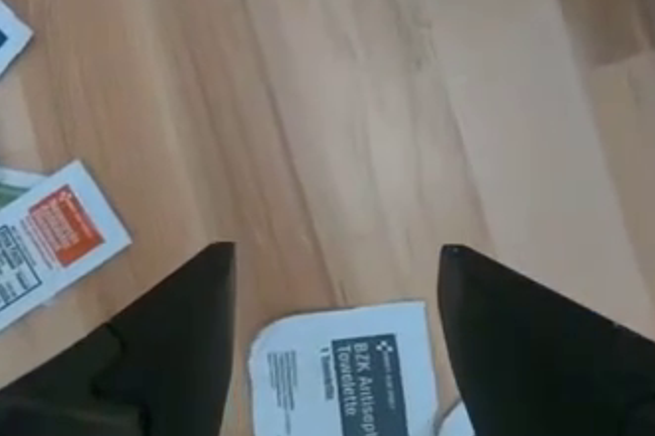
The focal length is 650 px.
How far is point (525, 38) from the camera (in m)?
0.209
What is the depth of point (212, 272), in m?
0.093
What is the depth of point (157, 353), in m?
0.068
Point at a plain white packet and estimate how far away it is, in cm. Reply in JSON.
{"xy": [345, 407], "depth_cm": 19.7}
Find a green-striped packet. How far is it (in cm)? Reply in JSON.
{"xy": [14, 183], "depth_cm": 20.1}
